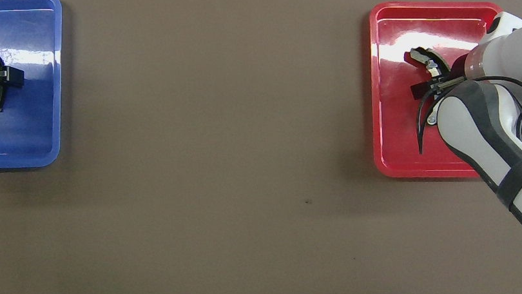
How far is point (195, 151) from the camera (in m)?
0.84
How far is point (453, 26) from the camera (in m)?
0.87
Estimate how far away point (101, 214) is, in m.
0.83
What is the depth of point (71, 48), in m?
0.87
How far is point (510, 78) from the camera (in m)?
0.59
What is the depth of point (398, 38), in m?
0.87
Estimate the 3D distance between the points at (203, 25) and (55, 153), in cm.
37.3
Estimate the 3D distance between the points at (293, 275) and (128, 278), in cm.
30.5
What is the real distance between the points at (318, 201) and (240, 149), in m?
0.18
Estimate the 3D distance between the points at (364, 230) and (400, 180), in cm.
11.6
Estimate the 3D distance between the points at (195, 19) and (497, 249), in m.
0.71
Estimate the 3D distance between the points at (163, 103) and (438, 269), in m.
0.60
